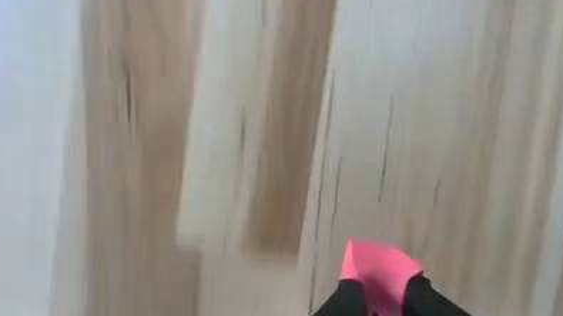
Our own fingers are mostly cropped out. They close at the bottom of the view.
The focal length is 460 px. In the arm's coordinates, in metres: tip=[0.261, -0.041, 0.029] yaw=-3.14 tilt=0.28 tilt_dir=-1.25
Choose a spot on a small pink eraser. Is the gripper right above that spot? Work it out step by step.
Small pink eraser: pixel (382, 261)
Going straight down, the gripper lands at: (388, 268)
Offset right in the picture ≈ -0.001 m
Offset up in the picture ≈ 0.010 m
Picture right, in the arm's axes = (cos(yaw), sin(yaw)) = (cos(-3.14), sin(-3.14)) = (-1.000, -0.002)
Picture up, in the arm's axes = (-sin(yaw), cos(yaw)) = (0.002, -1.000)
Move = offset right · picture right + offset up · picture up = -0.001 · (-1.000, -0.002) + 0.010 · (0.002, -1.000) = (0.001, -0.010) m
Goal = tip + move = (0.261, -0.041) + (0.001, -0.010) = (0.262, -0.051) m
Length of the move = √(0.001² + (-0.010)²) = 0.010 m
Lined up (within 0.02 m)? 0.010 < 0.02, so yes
